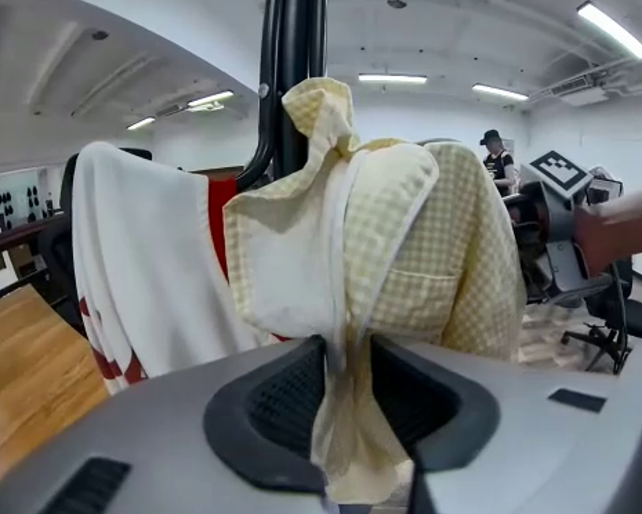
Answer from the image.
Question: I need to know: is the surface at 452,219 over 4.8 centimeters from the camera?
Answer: Yep.

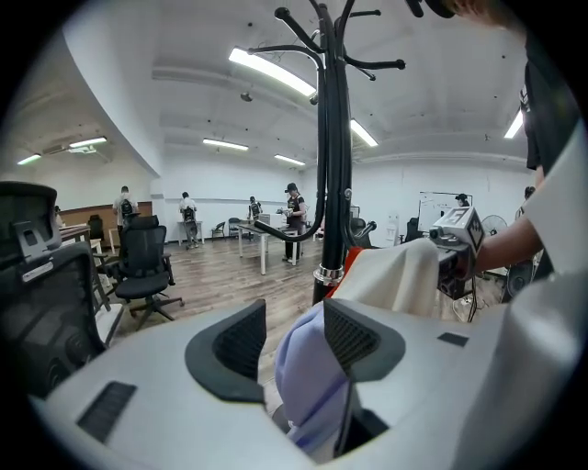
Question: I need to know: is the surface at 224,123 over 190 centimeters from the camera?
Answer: Yep.

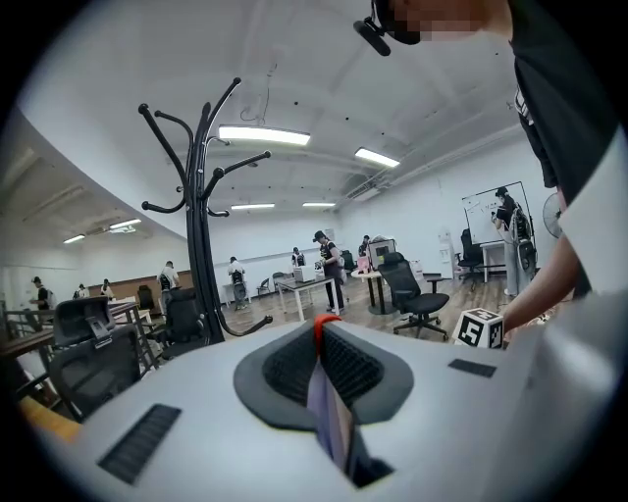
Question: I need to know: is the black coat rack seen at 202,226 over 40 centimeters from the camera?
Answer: Nope.

